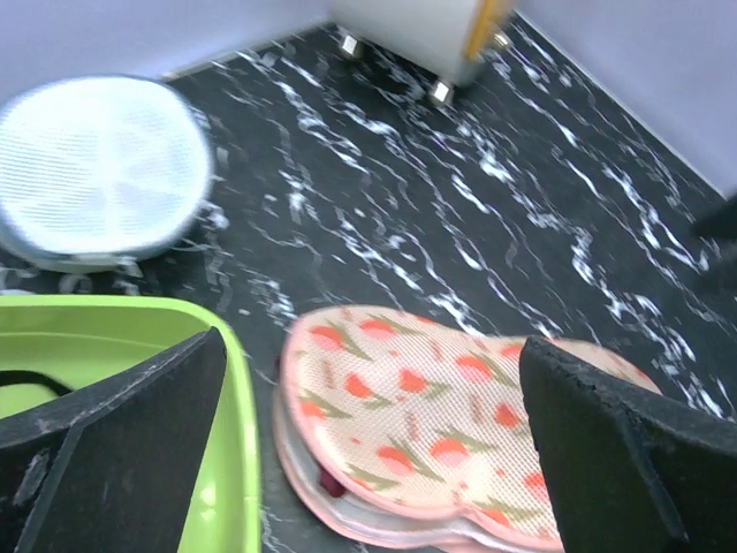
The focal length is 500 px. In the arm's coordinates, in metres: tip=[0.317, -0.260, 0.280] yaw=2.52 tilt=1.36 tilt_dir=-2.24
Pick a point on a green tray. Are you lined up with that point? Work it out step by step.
Green tray: pixel (77, 339)
Where the gripper would land, going straight down: (312, 452)
Gap right in the image ≈ -0.178 m
Gap up in the image ≈ 0.080 m
Image right, in the arm's axes = (cos(yaw), sin(yaw)) = (cos(2.52), sin(2.52)) = (-0.813, 0.582)
Image up, in the arm's axes = (-sin(yaw), cos(yaw)) = (-0.582, -0.813)
Move = gap right × image right + gap up × image up = -0.178 × (-0.813, 0.582) + 0.080 × (-0.582, -0.813) = (0.098, -0.169) m
Target = tip + move = (0.317, -0.260) + (0.098, -0.169) = (0.415, -0.429) m
Length of the move = √(0.098² + (-0.169)²) = 0.195 m
Lined up (within 0.02 m)? 0.195 ≥ 0.02, so no
